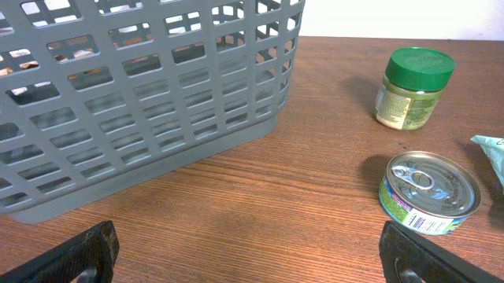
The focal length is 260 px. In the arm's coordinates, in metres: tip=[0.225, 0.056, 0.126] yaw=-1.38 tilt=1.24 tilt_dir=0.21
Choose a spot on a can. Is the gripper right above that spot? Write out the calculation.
Can: pixel (429, 192)
Spot straight below the gripper: below the picture
Error right in the picture: about 0.155 m
Error up in the picture: about 0.089 m
Picture right, in the arm's axes = (cos(yaw), sin(yaw)) = (cos(-1.38), sin(-1.38)) = (0.190, -0.982)
Picture up, in the arm's axes = (-sin(yaw), cos(yaw)) = (0.982, 0.190)
Move = error right * picture right + error up * picture up = 0.155 * (0.190, -0.982) + 0.089 * (0.982, 0.190) = (0.117, -0.135) m
Target = tip + move = (0.225, 0.056) + (0.117, -0.135) = (0.342, -0.079) m
Length of the move = sqrt(0.117^2 + (-0.135)^2) = 0.179 m
Lined up (within 0.02 m)? 0.179 >= 0.02, so no
